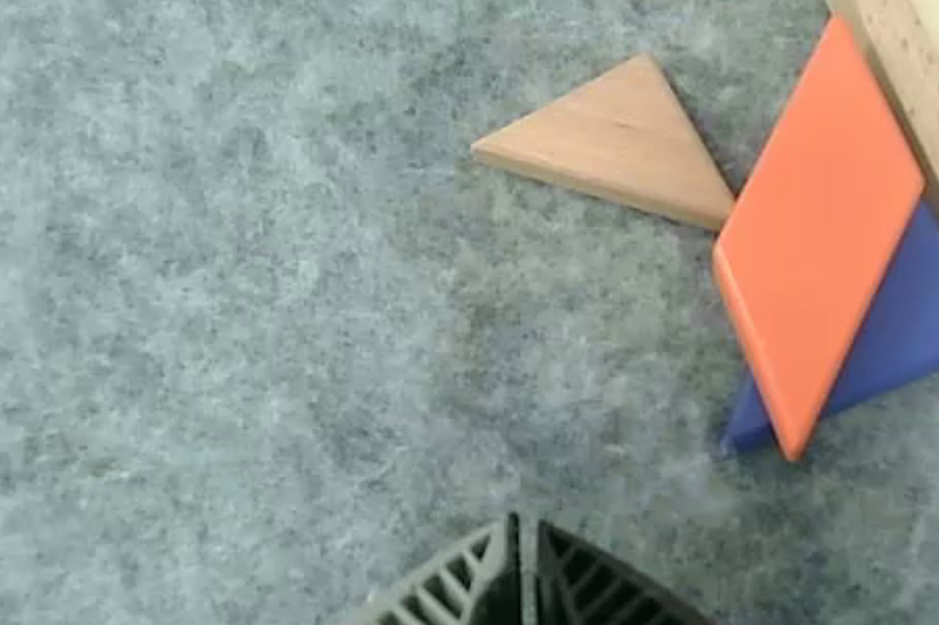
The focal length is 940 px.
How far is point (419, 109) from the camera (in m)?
0.148
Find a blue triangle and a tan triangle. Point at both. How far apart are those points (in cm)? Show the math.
Blue triangle: at (927, 321), depth ≈ 13.5 cm
Tan triangle: at (617, 140), depth ≈ 14.3 cm
Difference in the image plane ≈ 5.2 cm
Depth difference = 14.3 − 13.5 = 0.8 cm
Distance = √(difference in the image plane² + depth difference²) = √(5.2² + 0.8²) = 5.3 cm
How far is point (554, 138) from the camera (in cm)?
14.3
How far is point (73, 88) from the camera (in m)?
0.150
